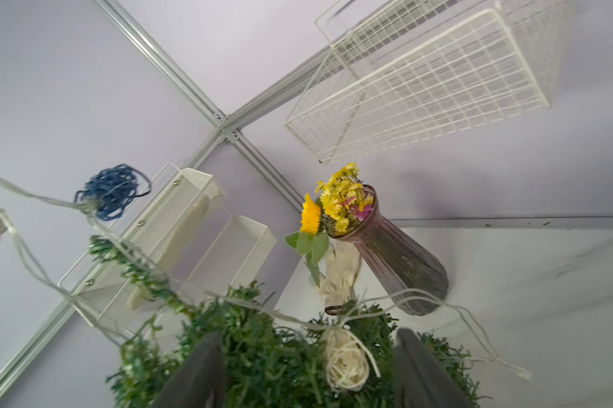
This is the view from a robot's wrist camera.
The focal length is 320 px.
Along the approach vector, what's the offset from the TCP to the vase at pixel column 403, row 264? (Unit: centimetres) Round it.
I'd say 32 cm.
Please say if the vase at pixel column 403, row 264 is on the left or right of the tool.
Right, judging by the image.
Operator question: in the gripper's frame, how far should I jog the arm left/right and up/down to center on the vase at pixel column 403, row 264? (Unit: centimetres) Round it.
It's 15 cm to the right and 27 cm down.
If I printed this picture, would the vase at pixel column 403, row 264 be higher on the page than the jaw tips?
Yes.
